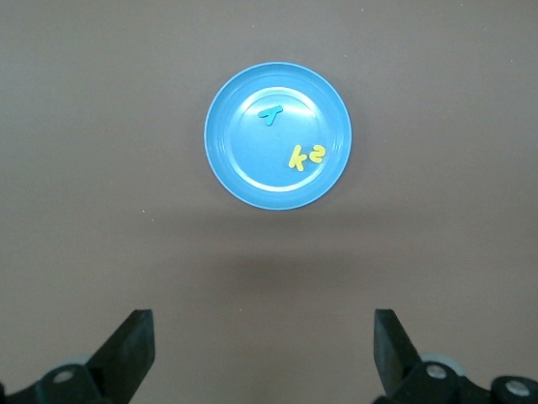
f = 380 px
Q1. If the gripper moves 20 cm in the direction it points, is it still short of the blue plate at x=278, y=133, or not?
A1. yes

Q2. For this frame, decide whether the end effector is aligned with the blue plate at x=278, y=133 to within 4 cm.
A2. no

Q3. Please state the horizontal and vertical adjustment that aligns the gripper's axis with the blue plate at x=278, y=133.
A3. 0.5 cm left, 8.9 cm up

